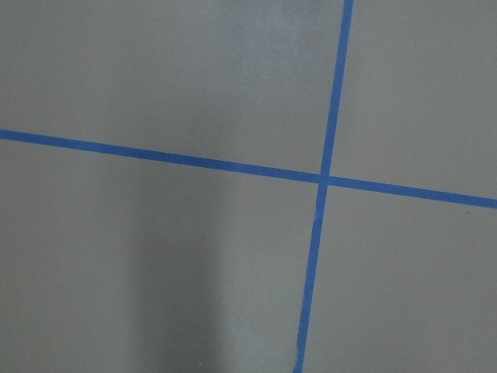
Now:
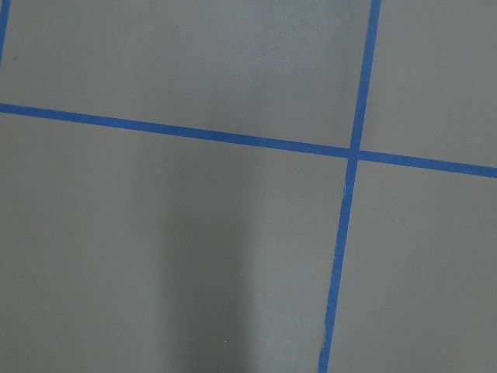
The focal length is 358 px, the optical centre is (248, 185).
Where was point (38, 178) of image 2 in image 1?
[8, 202]
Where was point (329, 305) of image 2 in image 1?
[301, 325]
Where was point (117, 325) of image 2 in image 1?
[90, 351]
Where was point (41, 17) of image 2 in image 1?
[14, 39]
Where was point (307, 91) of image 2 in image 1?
[280, 119]
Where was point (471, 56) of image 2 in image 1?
[431, 89]
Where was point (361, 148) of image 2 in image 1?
[331, 174]
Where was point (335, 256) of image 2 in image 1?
[307, 278]
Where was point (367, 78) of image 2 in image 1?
[336, 107]
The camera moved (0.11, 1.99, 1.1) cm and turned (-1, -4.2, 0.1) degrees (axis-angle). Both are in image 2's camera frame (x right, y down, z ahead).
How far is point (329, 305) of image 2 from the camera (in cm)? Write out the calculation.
Match in image 1: (301, 325)
Lens distortion: small
With the camera's turn undone = (301, 325) rotated by (1, 4.2, -0.1) degrees = (328, 320)
Shift in y = 320 - 305 = 15 px
Pixels from centre = 320 - 185 = 135 px
Depth = (focal length * move down - pixels from centre * move ahead) / shift = (358 * 1.99 - 135 * 1.1) / 15 = (712.42 - 148.5) / 15 = 563.92 / 15 = 37.6 cm
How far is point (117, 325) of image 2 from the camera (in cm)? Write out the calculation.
Match in image 1: (90, 351)
Lens distortion: small
With the camera's turn undone = (90, 351) rotated by (1, 4.2, -0.1) degrees = (122, 339)
Shift in y = 339 - 325 = 14 px
Pixels from centre = 339 - 185 = 154 px
Depth = (focal length * move down - pixels from centre * move ahead) / shift = (358 * 1.99 - 154 * 1.1) / 14 = (712.42 - 169.4) / 14 = 543.02 / 14 = 38.8 cm
